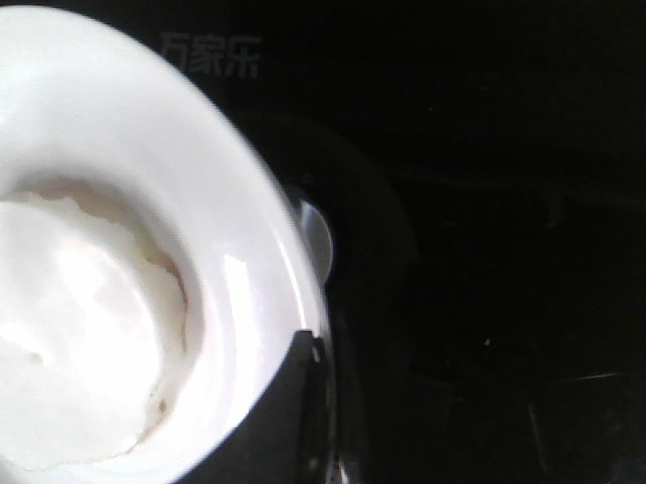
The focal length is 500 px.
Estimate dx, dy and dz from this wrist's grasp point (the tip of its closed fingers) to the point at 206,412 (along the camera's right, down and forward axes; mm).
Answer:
(-34, 18, 20)

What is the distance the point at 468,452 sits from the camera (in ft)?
0.532

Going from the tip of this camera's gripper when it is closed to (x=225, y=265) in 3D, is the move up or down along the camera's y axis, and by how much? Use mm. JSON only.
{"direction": "up", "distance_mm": 23}

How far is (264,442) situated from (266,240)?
0.059 m

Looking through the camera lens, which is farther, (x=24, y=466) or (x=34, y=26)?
(x=24, y=466)

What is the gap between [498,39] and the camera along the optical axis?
15.5cm

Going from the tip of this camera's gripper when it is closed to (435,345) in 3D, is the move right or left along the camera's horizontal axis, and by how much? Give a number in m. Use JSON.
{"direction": "right", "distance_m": 0.035}

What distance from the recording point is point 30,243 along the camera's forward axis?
13.5 cm

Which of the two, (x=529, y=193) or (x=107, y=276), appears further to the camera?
(x=529, y=193)

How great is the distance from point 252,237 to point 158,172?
0.031 metres

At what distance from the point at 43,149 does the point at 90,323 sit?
51 millimetres

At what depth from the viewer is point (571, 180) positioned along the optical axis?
149 mm

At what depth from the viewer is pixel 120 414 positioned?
0.135 m

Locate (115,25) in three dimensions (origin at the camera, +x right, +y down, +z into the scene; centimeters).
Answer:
(-8.2, -8.2, 20.1)

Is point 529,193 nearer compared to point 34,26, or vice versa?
point 34,26

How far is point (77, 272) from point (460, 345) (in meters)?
0.117

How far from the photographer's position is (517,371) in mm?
157

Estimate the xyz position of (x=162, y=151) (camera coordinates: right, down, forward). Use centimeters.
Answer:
(-4.1, -2.0, 12.9)

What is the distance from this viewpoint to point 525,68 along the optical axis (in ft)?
0.500

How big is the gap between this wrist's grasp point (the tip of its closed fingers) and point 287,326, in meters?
0.016

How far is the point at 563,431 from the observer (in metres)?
0.153

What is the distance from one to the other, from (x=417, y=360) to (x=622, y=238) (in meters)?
0.072

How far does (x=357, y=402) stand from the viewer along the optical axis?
0.081 metres

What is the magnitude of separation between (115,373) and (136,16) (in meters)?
0.140

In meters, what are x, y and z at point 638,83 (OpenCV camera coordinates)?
(0.091, -0.042, 0.142)
